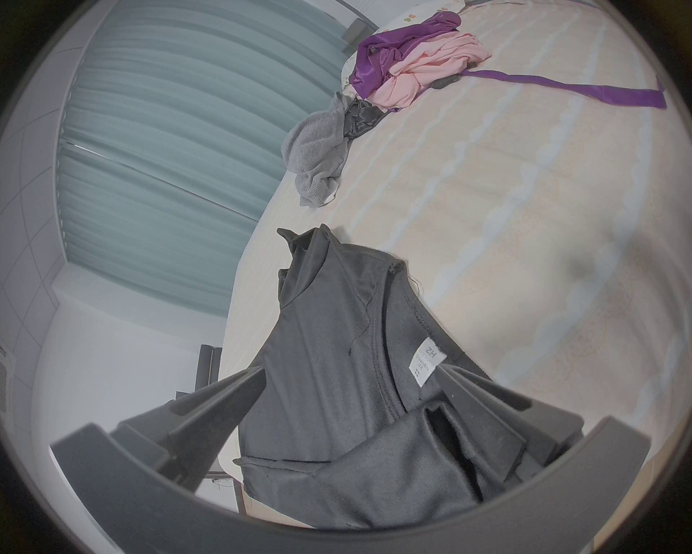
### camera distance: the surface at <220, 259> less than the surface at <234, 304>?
no

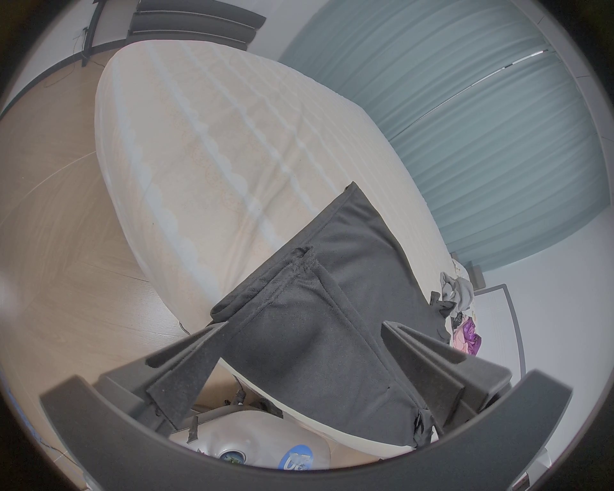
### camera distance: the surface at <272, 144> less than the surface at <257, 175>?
no

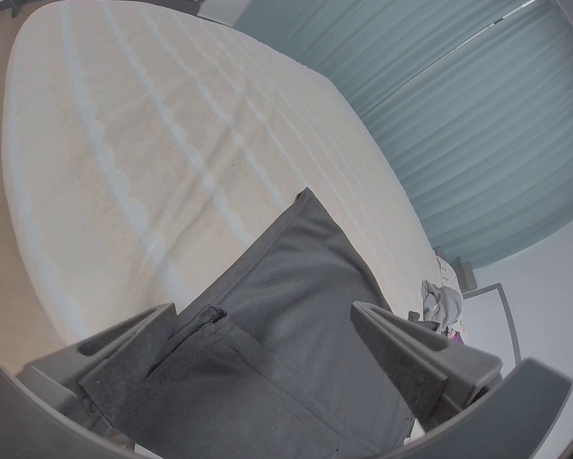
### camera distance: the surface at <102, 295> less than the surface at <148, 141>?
yes

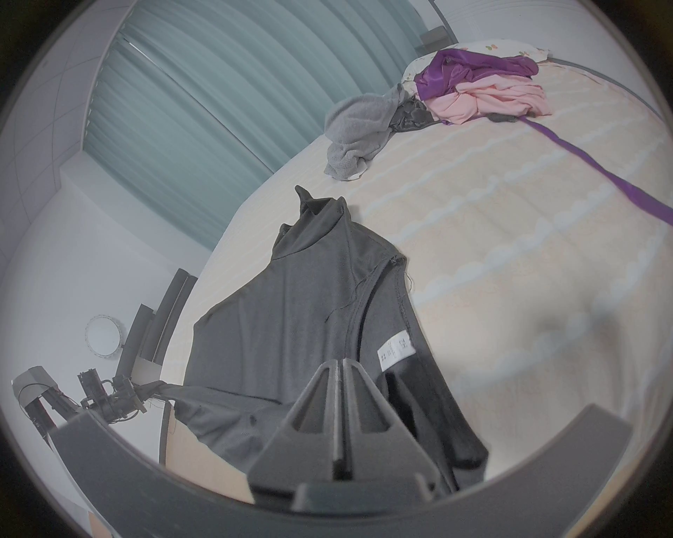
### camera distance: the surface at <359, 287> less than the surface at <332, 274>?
yes

